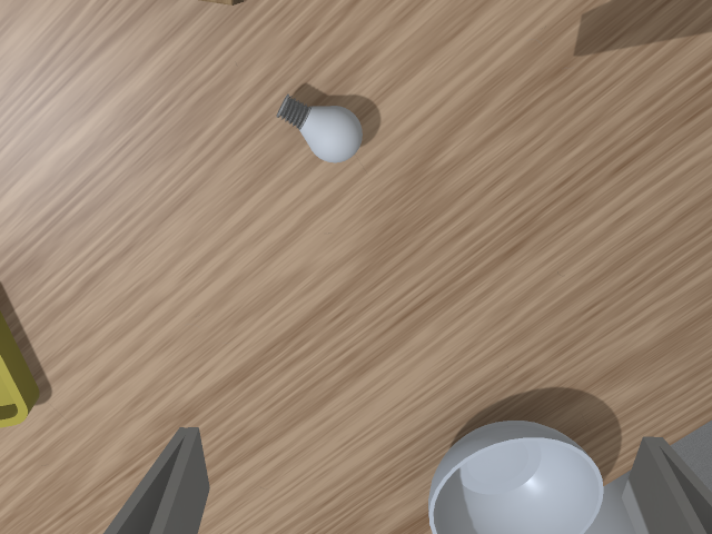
Query: Report the depth value at the bulb at 325,128.
(A) 12 inches
(B) 23 inches
Result: A
Query: How far away does the spot at pixel 13,53 sit from the point where this was shot?
(A) 12 inches
(B) 7 inches
Result: A
Query: What is the distance between the camera and the bowl at 515,483?
(A) 32 inches
(B) 18 inches
Result: B
Query: Could you estimate how far the spot at pixel 462,357 is from the camera?
(A) 5 inches
(B) 28 inches
(C) 9 inches
(D) 16 inches
Result: D
Query: What's the depth of the spot at pixel 502,145 in this frame?
(A) 6 inches
(B) 14 inches
Result: B
Query: The spot at pixel 488,411 is it farther from camera than the spot at pixel 376,38?
(A) No
(B) Yes
Result: B
Query: Is the spot at pixel 684,177 further back in the scene than the spot at pixel 473,427?
(A) No
(B) Yes
Result: A
